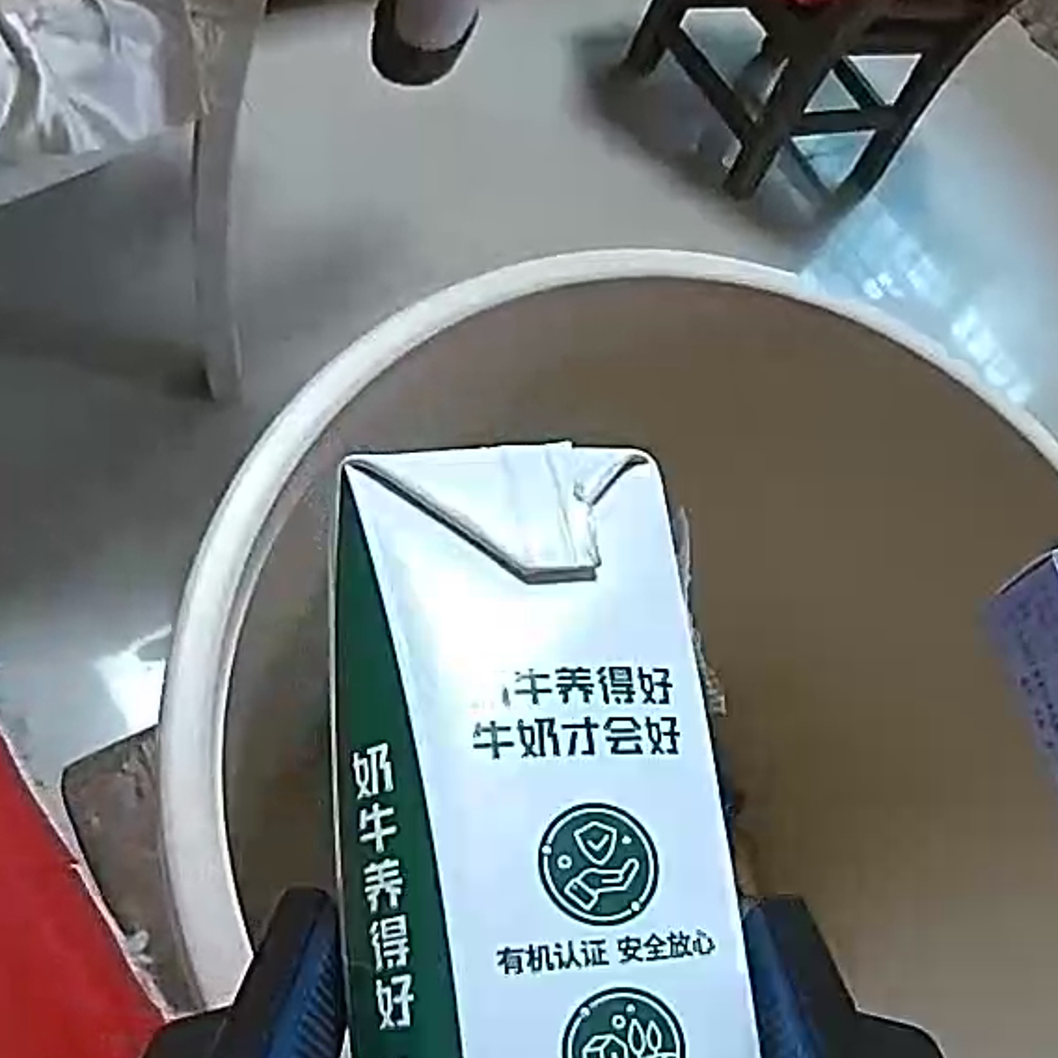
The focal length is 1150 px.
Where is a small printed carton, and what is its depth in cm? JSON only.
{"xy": [541, 919], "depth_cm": 10.0}
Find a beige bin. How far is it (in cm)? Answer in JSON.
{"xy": [852, 481], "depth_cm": 33.3}
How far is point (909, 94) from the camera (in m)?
1.298
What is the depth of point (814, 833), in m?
0.442
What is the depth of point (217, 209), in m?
0.805
